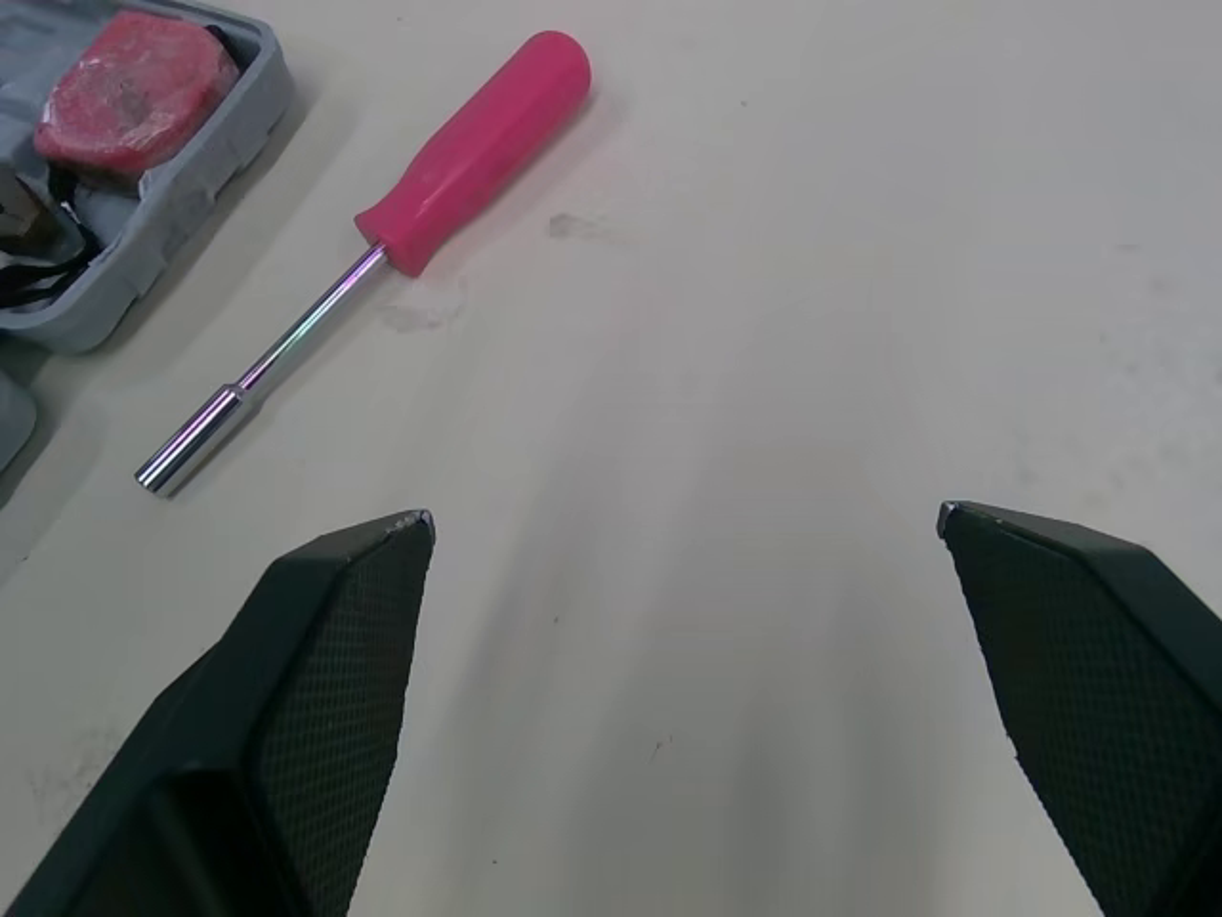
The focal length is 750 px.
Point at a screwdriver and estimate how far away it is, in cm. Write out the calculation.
Position in the image: (506, 123)
Edges: (147, 488), (579, 48)
Apparent span = sqrt((579 - 147)**2 + (488 - 48)**2) = 617 px
Real span ~ 17.6 cm
Distance = focal length * real span / apparent span = 750 * 17.6 / 617 = 21.4 cm
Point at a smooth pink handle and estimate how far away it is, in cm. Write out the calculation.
Position in the image: (472, 157)
Edges: (450, 120), (510, 179)
Apparent span = sqrt((510 - 450)**2 + (179 - 120)**2) = 84 px
Real span ~ 2.4 cm
Distance = focal length * real span / apparent span = 750 * 2.4 / 84 = 21.4 cm
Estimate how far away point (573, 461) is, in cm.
18.9
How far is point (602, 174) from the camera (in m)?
0.23
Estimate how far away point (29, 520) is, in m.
0.20
